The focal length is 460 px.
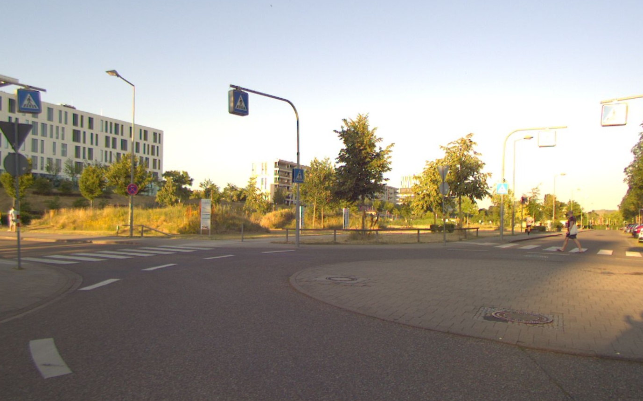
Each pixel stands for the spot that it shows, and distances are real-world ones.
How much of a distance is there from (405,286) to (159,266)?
6982 millimetres

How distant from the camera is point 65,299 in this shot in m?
7.77

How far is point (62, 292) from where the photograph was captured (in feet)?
28.3

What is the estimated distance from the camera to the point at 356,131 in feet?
83.8

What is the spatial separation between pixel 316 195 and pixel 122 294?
1380 inches

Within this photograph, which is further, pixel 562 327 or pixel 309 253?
pixel 309 253

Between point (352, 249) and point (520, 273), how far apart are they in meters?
7.47

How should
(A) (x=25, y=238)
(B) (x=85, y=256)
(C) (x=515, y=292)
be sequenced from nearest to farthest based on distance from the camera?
(C) (x=515, y=292)
(B) (x=85, y=256)
(A) (x=25, y=238)

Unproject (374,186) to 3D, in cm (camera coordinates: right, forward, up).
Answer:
(285, 2537, 71)

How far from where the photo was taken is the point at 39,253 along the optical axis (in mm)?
15941

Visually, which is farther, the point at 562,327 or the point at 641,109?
the point at 641,109

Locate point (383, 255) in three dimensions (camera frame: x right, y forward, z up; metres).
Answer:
(2.17, 16.61, -1.90)

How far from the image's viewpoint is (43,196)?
69.5 meters

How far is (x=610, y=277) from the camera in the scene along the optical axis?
11726 millimetres

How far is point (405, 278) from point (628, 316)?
14.2 feet

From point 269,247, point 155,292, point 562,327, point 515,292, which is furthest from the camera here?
point 269,247

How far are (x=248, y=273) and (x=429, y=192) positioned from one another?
1304 inches

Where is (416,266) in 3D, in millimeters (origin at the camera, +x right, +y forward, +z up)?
(2686, 13253, -1817)

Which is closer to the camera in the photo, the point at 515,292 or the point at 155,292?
the point at 155,292

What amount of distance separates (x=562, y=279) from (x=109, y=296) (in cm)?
987

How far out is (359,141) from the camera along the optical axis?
25.3 metres

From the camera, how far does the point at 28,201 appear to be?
2385 inches

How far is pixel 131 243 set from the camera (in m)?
20.2
